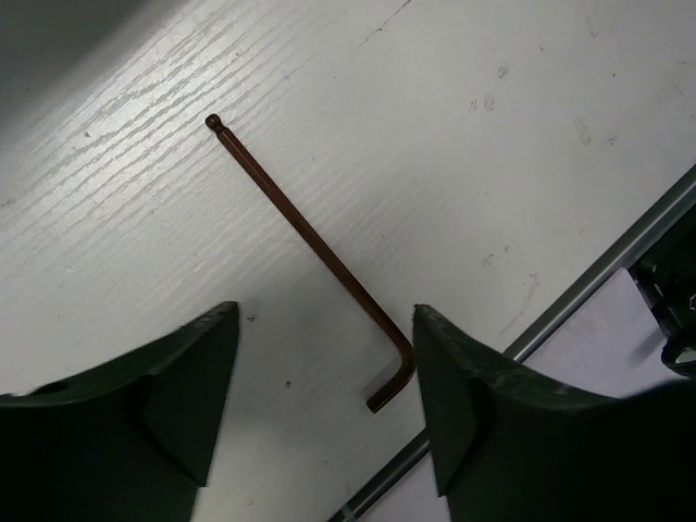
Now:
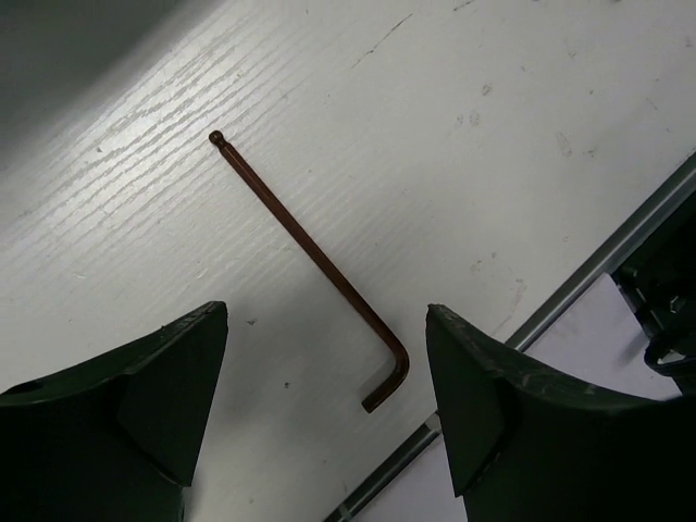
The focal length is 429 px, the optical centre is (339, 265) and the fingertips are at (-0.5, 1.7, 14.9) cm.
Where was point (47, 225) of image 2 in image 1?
[33, 215]
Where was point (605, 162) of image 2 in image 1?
[625, 151]
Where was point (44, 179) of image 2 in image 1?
[28, 166]
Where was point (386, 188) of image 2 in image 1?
[395, 177]
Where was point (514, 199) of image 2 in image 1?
[530, 189]
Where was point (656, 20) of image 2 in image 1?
out of view
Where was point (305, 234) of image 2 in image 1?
[309, 226]
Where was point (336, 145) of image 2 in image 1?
[342, 130]
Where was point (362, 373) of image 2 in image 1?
[367, 372]
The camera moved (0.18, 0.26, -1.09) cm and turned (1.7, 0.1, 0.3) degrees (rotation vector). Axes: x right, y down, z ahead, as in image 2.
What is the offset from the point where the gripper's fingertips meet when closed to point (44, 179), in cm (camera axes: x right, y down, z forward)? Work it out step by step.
Match in image 1: (28, 166)
Lens distortion: small
With the camera's turn undone = (28, 166) rotated by (-1.7, -0.1, -0.3) degrees = (28, 181)
Shift in x = 28 - 44 = -16 px
Pixels from centre = 28 - 339 = -311 px
Depth = (focal length * move right - pixels from centre * move ahead) / shift = (429 * 0.18 - (-311) * (-1.09)) / (-16) = (77.22 - 338.99) / (-16) = -261.77 / (-16) = 16.4 cm
Right of the camera ~ -11.5 cm
Down from the camera ~ -3.3 cm
Offset = (right, down, depth) - fingertips = (-11.5, -3.3, 16.4) - (-0.5, 1.7, 14.9) = (-11.0, -5.0, 1.5) cm
Between the fingers? no
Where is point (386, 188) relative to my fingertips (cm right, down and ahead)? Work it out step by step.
Match in image 1: (395, 177)
Lens distortion: small
With the camera's turn undone = (395, 177) rotated by (-1.7, -0.1, -0.3) degrees = (394, 190)
Shift in x = 394 - 386 = 8 px, too small to triangulate
Depth by eye ~ 20.1 cm
Right of the camera = (x - centre x) * depth / focal length = (386 - 339) * 20.1 / 429 = 2.2 cm
Down from the camera = (y - centre y) * depth / focal length = (188 - 265) * 20.1 / 429 = -3.6 cm
Offset = (right, down, depth) - fingertips = (2.2, -3.6, 20.1) - (-0.5, 1.7, 14.9) = (2.7, -5.3, 5.2) cm
Between the fingers? no
